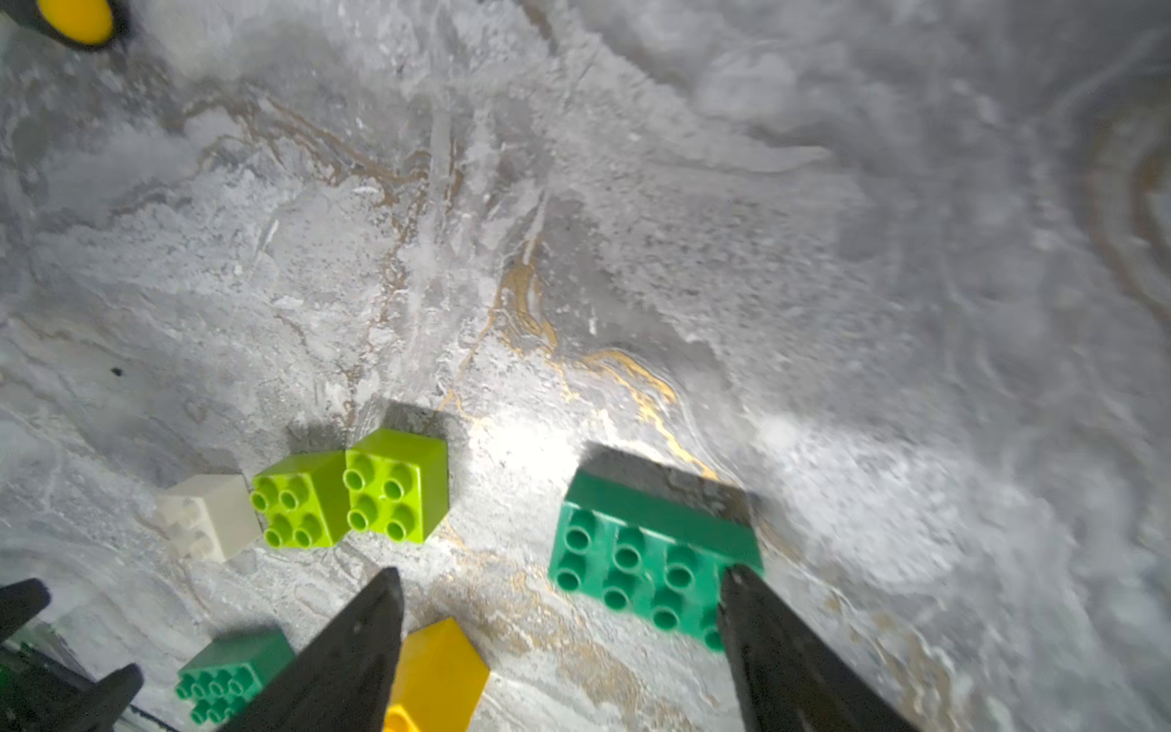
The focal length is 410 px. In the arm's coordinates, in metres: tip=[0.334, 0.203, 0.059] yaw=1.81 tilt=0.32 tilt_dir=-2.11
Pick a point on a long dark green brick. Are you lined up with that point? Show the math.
Long dark green brick: pixel (646, 558)
Spot straight below the gripper: (598, 493)
Offset right in the image ≈ 0.016 m
Offset up in the image ≈ -0.016 m
Image right, in the arm's axes = (cos(yaw), sin(yaw)) = (cos(1.81), sin(1.81)) = (-0.237, 0.972)
Image up, in the arm's axes = (-sin(yaw), cos(yaw)) = (-0.972, -0.237)
Move = offset right × image right + offset up × image up = 0.016 × (-0.237, 0.972) + (-0.016) × (-0.972, -0.237) = (0.012, 0.019) m
Target = tip + move = (0.334, 0.203) + (0.012, 0.019) = (0.346, 0.222) m
Distance to move = √(0.012² + 0.019²) = 0.022 m
Lined up (within 0.02 m)? 0.022 ≥ 0.02, so no
